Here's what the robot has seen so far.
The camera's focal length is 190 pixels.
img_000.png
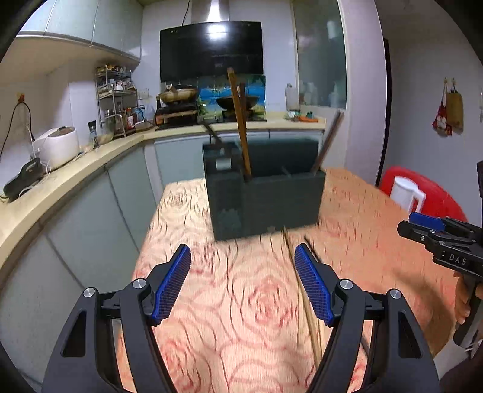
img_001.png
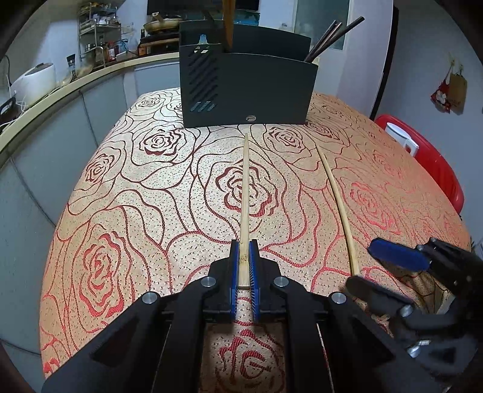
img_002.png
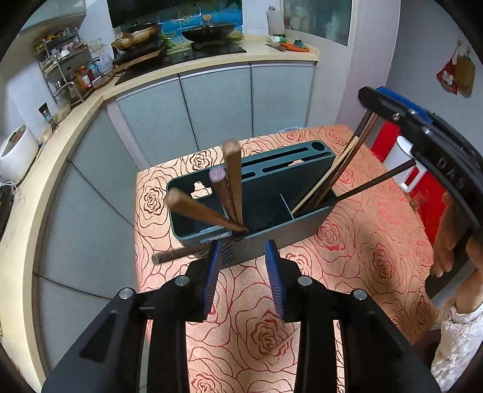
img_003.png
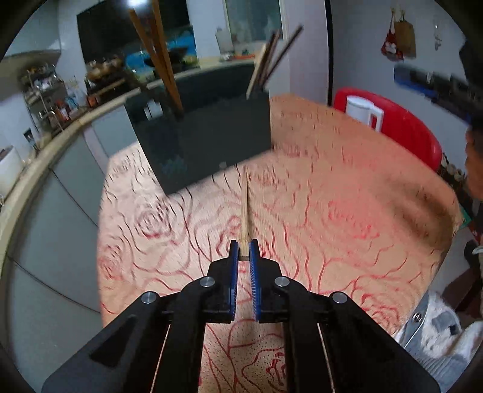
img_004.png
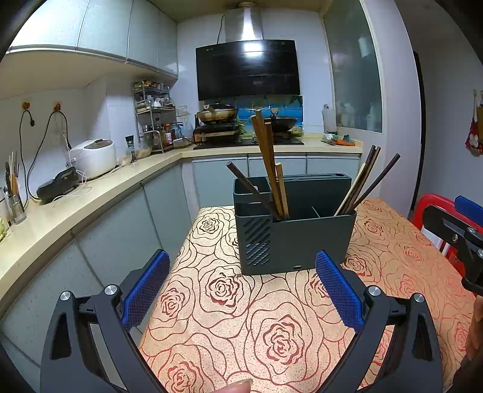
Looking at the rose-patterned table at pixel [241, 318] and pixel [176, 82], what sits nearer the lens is the rose-patterned table at pixel [241, 318].
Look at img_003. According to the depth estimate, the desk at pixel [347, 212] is 8.7 inches from the camera.
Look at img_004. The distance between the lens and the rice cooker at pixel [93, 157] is 28.6 inches.
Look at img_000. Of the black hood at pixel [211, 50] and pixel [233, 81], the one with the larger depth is the black hood at pixel [211, 50].
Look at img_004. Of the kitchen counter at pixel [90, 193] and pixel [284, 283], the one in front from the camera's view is pixel [284, 283].
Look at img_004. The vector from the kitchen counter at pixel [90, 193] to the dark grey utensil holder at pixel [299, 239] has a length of 27.8 inches.
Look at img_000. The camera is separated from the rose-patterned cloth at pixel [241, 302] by 8.7 inches.
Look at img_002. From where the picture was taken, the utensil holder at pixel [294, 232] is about 10.4 inches away.
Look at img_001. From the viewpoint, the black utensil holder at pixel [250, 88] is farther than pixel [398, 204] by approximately 2.1 inches.
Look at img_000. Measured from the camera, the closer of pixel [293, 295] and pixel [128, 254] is pixel [293, 295].
